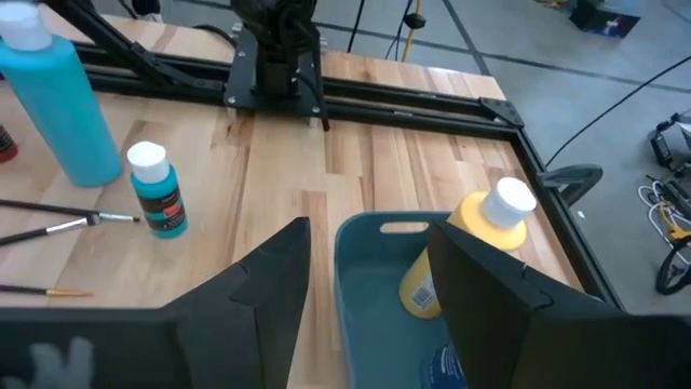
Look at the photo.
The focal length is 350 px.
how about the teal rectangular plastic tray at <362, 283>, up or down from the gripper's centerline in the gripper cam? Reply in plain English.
That's a move down.

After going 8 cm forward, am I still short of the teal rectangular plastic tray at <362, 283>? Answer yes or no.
yes

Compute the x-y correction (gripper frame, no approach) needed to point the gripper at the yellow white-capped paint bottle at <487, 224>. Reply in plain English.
Shift 9 cm right and 4 cm down.

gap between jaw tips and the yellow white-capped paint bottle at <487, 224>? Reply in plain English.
15 cm, roughly.

